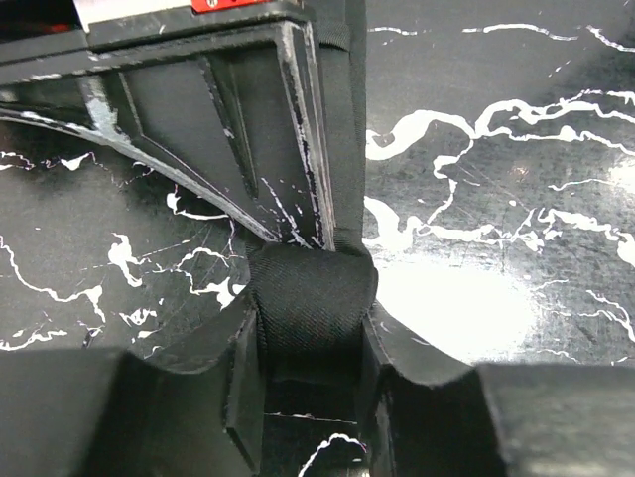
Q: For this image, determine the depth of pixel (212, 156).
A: I'd estimate 114 millimetres.
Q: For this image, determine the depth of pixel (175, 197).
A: I'd estimate 162 millimetres.
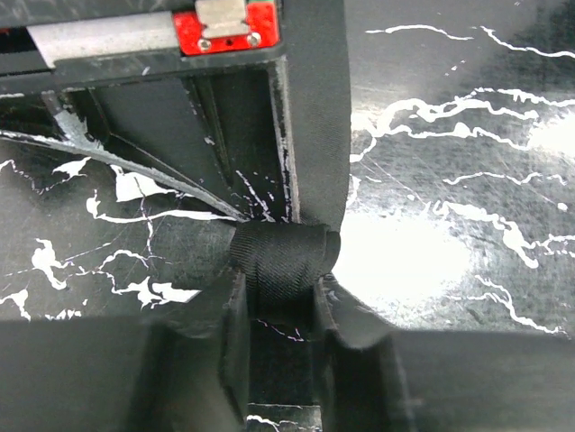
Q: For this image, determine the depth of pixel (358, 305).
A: I'd estimate 93 millimetres.
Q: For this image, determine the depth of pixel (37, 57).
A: I'd estimate 74 millimetres.
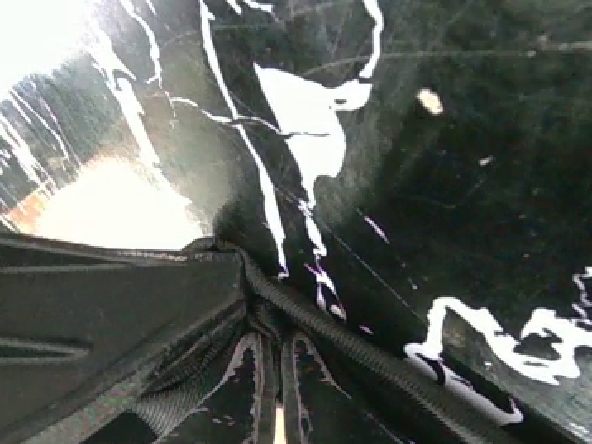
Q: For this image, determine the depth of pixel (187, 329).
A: I'd estimate 128 millimetres.
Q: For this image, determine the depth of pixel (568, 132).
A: I'd estimate 58 millimetres.
